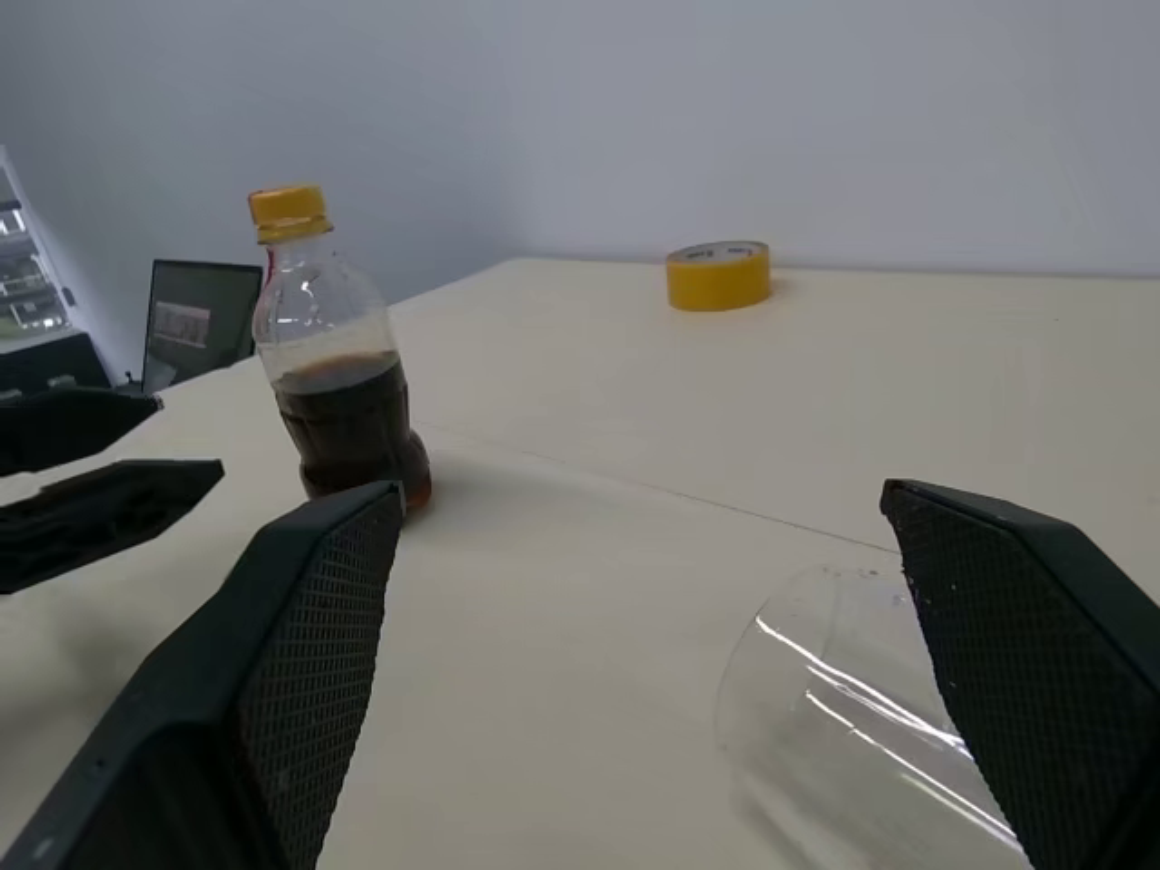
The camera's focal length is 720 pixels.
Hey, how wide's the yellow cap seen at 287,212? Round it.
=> around 2 centimeters
